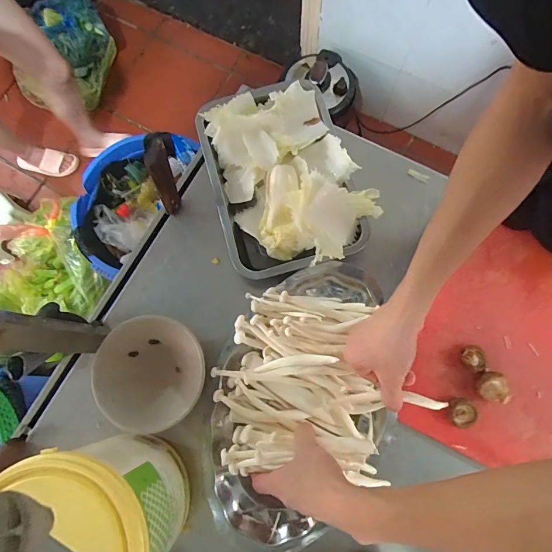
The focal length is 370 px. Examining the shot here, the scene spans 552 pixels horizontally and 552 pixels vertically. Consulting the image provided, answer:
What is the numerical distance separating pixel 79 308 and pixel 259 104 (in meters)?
0.983

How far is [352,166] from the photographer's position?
0.535 meters

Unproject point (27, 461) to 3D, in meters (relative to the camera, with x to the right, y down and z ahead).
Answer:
(-0.236, 0.176, 0.348)

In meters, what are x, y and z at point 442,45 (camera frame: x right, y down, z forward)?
(0.534, -0.738, 1.174)

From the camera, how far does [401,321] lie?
0.373 meters

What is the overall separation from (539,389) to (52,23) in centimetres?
186.2

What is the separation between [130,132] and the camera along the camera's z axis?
1572mm

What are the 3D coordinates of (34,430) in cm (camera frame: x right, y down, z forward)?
(-34.9, 22.2, 52.9)

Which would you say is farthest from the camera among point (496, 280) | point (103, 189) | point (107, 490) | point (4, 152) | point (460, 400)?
point (4, 152)

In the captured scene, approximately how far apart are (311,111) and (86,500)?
57.5 centimetres

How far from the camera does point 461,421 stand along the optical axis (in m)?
0.479

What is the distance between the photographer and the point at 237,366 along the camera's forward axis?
1.660 ft

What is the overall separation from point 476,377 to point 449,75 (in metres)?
1.156

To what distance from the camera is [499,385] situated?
0.477 meters

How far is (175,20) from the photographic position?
167.9cm

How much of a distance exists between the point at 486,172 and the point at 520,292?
270 mm

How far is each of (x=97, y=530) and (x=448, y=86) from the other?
150.0cm

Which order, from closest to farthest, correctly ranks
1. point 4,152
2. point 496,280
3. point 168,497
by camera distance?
point 168,497
point 496,280
point 4,152

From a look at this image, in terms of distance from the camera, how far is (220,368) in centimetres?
50.6

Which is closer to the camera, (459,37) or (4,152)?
(459,37)

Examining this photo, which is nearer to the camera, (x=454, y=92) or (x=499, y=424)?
(x=499, y=424)

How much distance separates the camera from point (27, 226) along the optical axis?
123.8cm

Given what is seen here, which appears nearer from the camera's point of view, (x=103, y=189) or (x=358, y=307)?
(x=358, y=307)
